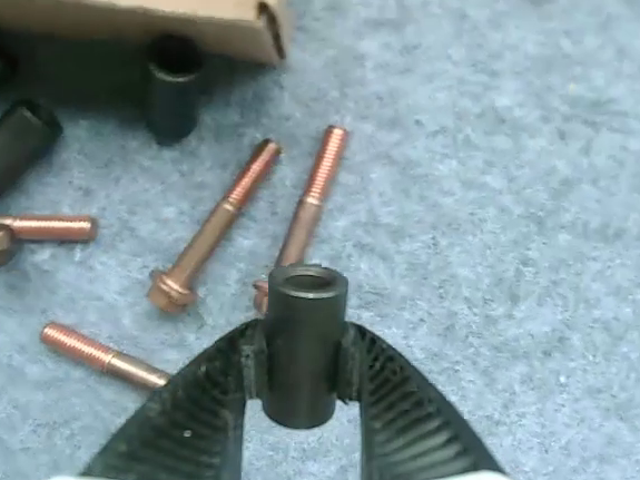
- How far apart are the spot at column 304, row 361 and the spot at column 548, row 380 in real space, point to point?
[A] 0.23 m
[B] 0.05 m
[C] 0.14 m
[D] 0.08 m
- C
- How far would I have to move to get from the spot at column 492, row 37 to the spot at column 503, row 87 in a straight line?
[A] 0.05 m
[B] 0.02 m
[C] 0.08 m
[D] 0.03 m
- B
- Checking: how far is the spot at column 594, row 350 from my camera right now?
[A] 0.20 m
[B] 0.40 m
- A
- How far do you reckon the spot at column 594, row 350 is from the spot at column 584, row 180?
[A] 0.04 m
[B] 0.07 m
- B
